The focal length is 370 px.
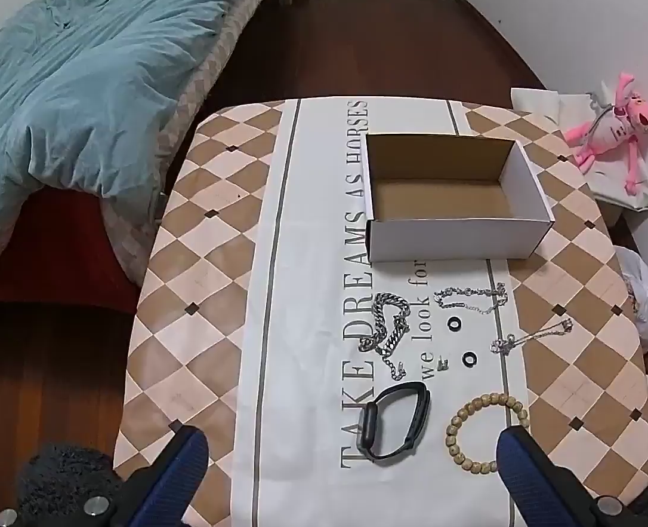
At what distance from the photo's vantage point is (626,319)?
1.009 feet

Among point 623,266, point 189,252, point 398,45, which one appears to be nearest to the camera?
point 189,252

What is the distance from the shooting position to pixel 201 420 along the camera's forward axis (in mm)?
301

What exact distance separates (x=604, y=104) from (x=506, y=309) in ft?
3.011

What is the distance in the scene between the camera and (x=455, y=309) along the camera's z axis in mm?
335

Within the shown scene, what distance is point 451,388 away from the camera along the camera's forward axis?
29.7cm

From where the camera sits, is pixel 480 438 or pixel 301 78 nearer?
pixel 480 438

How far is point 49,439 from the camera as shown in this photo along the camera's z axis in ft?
2.280

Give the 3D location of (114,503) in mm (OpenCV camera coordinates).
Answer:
(-50, 52, 61)

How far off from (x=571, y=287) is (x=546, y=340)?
7.8 centimetres

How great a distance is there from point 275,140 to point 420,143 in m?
0.204

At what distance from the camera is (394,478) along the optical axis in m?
0.261

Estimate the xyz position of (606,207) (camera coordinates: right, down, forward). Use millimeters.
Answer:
(730, -182, 747)

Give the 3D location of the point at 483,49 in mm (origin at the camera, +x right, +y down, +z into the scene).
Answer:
(758, -1116, 1492)

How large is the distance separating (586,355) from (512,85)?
145.7 centimetres

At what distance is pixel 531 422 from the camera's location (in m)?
0.271

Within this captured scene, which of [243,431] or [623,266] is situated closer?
[243,431]

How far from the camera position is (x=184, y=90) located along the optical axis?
1.957 feet

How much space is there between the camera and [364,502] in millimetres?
253

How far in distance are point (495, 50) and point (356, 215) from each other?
67.81 inches

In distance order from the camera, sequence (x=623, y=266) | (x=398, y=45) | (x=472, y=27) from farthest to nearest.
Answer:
(x=472, y=27) → (x=398, y=45) → (x=623, y=266)

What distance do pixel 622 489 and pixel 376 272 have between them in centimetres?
34.7

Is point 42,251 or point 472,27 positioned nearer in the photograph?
point 42,251
